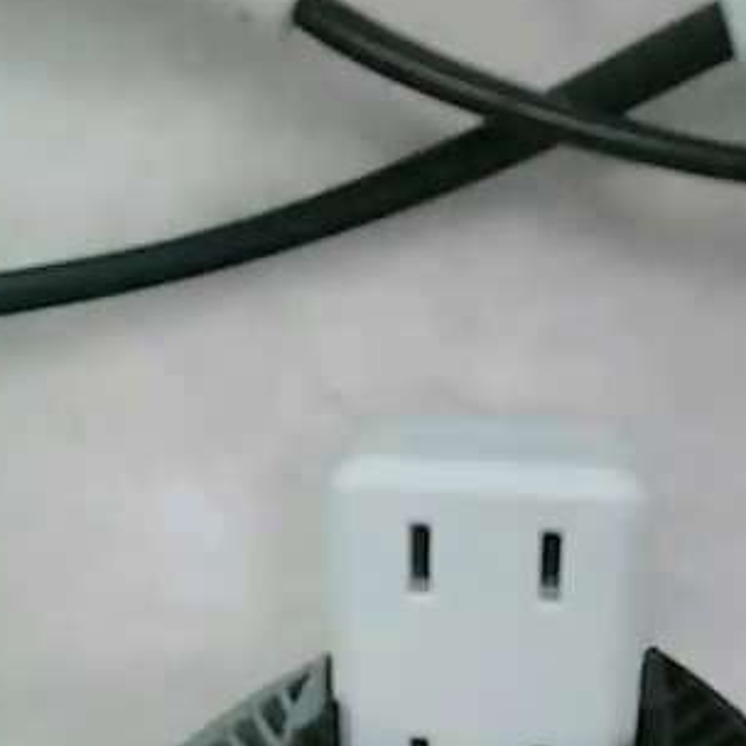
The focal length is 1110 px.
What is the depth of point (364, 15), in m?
0.11
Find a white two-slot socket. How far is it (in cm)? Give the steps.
Position in the image: (484, 536)
Endpoints: (337, 683), (636, 677)
Size in the image = sqrt((636 - 337)^2 + (683 - 677)^2) = 299 px
Actual size: about 3.0 cm
Distance from the camera = focal length * actual size / size in the image = 1110 * 3.0 / 299 = 11.1 cm
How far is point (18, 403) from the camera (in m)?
0.13
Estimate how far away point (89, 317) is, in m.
0.13
